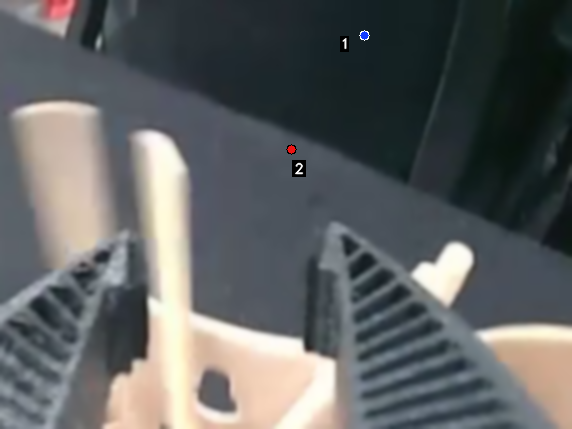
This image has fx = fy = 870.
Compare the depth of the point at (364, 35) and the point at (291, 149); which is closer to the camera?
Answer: the point at (291, 149)
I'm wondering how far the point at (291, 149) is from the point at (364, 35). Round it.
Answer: 27 centimeters
